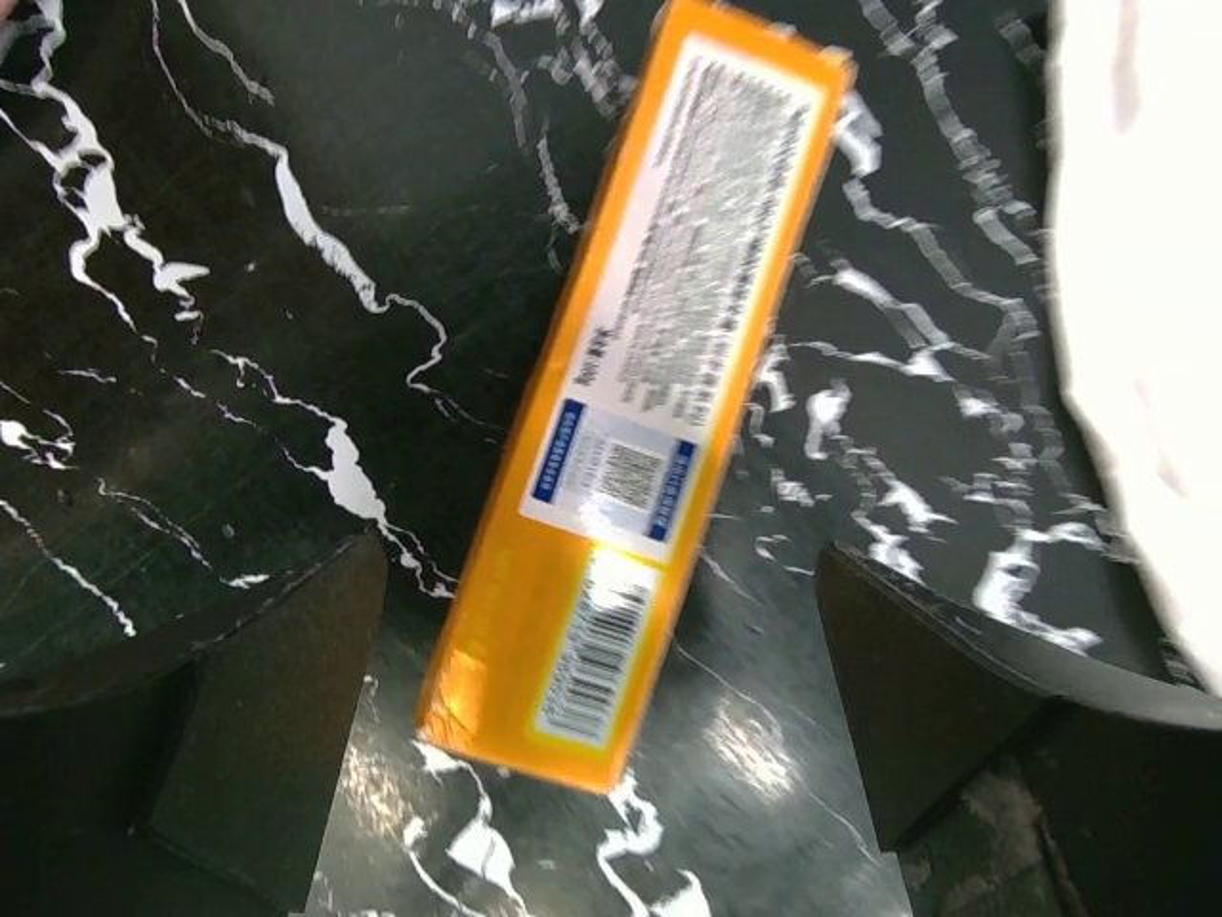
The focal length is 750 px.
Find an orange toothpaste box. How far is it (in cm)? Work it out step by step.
Location: (545, 667)
Endpoints: (542, 362), (736, 431)
Size in the image = sqrt((736 - 542)^2 + (431 - 362)^2) = 206 px
True size: about 4.8 cm
Depth = focal length * true size / size in the image = 750 * 4.8 / 206 = 17.5 cm
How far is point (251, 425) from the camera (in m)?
0.198
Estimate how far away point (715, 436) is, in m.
0.174
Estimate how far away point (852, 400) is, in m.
0.221
